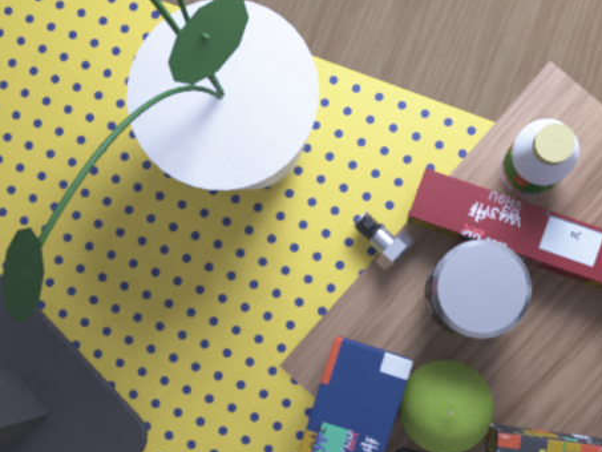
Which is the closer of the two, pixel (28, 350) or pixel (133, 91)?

pixel (133, 91)

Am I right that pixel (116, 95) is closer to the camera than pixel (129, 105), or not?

no

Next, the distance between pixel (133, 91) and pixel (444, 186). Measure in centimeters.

~26.2 cm

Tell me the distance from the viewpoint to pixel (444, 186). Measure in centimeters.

~67.5 cm

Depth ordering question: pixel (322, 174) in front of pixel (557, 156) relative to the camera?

no

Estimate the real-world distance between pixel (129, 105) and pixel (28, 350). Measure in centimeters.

~25.7 cm

